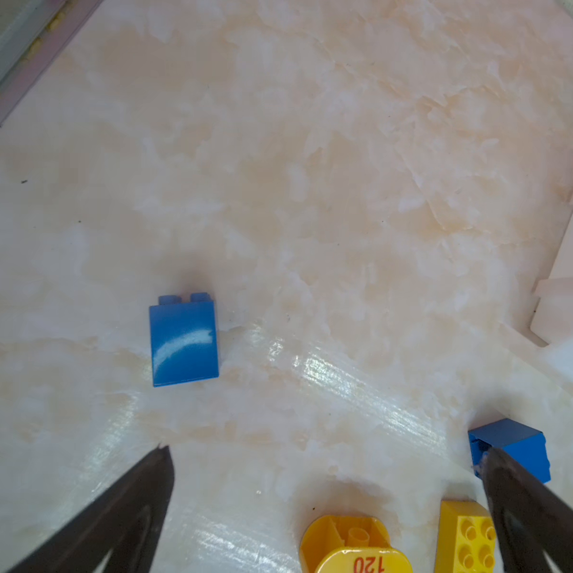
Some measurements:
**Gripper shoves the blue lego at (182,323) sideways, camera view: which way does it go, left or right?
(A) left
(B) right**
A

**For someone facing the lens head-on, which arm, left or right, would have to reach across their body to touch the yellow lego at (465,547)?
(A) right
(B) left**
A

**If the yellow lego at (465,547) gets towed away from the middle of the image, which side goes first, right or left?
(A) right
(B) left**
A

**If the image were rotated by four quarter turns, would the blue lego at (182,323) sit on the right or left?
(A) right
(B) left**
B

